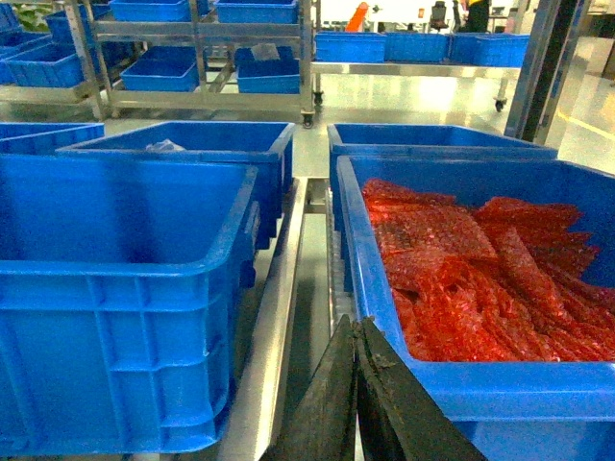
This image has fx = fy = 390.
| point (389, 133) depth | 40.2 inches |
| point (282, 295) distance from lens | 20.1 inches |
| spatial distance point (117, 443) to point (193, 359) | 3.9 inches |
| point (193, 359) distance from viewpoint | 10.8 inches |
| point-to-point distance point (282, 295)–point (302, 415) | 17.6 inches |
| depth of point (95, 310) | 9.6 inches |
